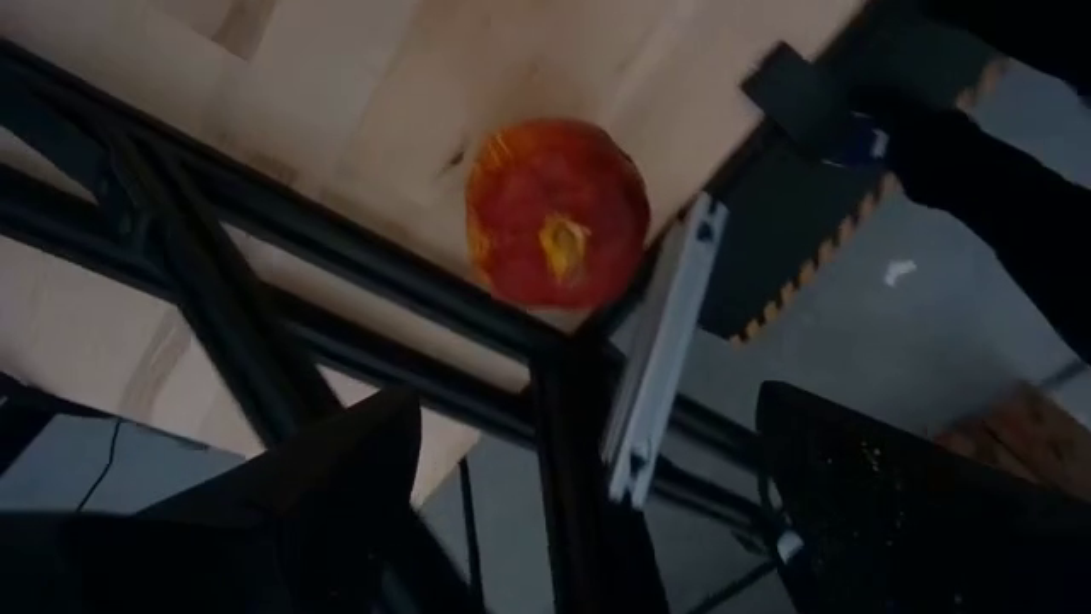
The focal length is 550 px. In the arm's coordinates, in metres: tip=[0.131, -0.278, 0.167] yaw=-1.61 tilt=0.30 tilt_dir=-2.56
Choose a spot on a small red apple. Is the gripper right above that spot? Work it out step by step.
Small red apple: pixel (558, 208)
Where the gripper would land: (526, 203)
Gap right in the picture ≈ 0.011 m
Gap up in the picture ≈ -0.003 m
Picture right, in the arm's axes = (cos(yaw), sin(yaw)) = (cos(-1.61), sin(-1.61)) = (-0.039, -0.999)
Picture up, in the arm's axes = (-sin(yaw), cos(yaw)) = (0.999, -0.039)
Move = gap right × picture right + gap up × picture up = 0.011 × (-0.039, -0.999) + (-0.003) × (0.999, -0.039) = (-0.003, -0.011) m
Target = tip + move = (0.131, -0.278) + (-0.003, -0.011) = (0.128, -0.289) m
Length of the move = √((-0.003)² + (-0.011)²) = 0.011 m
Lined up (within 0.02 m)? 0.011 < 0.02, so yes
